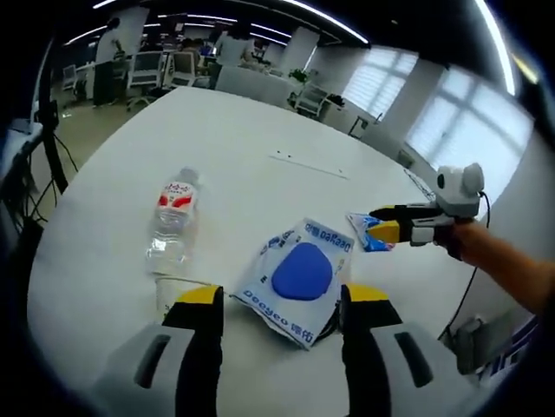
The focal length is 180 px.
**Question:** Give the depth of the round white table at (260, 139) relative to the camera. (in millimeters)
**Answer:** The round white table at (260, 139) appears at a camera distance of 531 millimeters.

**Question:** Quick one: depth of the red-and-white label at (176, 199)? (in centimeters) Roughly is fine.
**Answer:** Measured from the camera, the red-and-white label at (176, 199) is 20 centimeters away.

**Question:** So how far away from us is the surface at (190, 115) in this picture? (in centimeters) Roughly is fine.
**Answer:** The surface at (190, 115) lies at roughly 49 centimeters from the camera.

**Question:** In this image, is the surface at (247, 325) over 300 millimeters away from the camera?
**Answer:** No.

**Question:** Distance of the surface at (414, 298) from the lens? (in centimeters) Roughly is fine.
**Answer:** Looking through the camera, the surface at (414, 298) is about 31 centimeters away.

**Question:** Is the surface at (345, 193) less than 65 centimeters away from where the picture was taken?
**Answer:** Yes.

